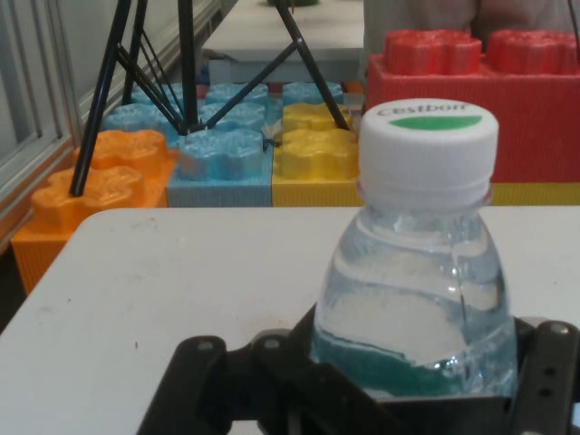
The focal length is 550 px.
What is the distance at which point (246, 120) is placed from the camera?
35.97 inches

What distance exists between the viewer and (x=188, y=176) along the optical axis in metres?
0.795

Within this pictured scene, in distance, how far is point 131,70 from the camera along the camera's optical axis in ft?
2.343

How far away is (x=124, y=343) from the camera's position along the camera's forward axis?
34.6 centimetres

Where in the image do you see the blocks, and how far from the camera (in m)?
[226, 154], 0.781 m

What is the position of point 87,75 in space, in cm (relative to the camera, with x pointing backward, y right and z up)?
(-106.4, -39.1, 27.1)

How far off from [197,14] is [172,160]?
1232 millimetres

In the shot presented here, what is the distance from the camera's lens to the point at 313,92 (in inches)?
41.75

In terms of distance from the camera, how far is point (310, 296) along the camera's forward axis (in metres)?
0.389

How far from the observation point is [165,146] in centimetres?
85.1

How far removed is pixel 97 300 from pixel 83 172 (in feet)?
1.026

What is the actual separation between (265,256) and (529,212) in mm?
246

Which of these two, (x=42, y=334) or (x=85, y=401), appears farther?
(x=42, y=334)

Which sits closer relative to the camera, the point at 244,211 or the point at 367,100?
the point at 244,211

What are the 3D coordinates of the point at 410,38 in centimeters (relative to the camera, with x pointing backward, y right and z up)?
(-75.0, 16.2, 24.2)

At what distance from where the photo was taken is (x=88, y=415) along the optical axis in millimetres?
296

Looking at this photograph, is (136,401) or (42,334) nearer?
(136,401)

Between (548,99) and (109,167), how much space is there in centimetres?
60.6
